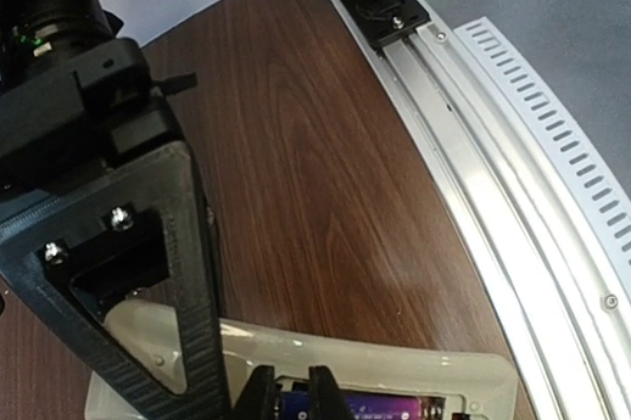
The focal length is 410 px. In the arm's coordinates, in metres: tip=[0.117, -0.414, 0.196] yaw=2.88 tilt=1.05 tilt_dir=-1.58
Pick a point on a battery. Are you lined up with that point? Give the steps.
Battery: at (377, 413)
Going straight down, the gripper lands at: (304, 383)
Gap right in the image ≈ 0.017 m
Gap up in the image ≈ -0.009 m
Image right, in the arm's axes = (cos(yaw), sin(yaw)) = (cos(2.88), sin(2.88)) = (-0.966, 0.259)
Image up, in the arm's axes = (-sin(yaw), cos(yaw)) = (-0.259, -0.966)
Move = gap right × image right + gap up × image up = 0.017 × (-0.966, 0.259) + (-0.009) × (-0.259, -0.966) = (-0.014, 0.013) m
Target = tip + move = (0.117, -0.414) + (-0.014, 0.013) = (0.103, -0.401) m
Length of the move = √((-0.014)² + 0.013²) = 0.019 m
Lined up (within 0.02 m)? 0.019 < 0.02, so yes
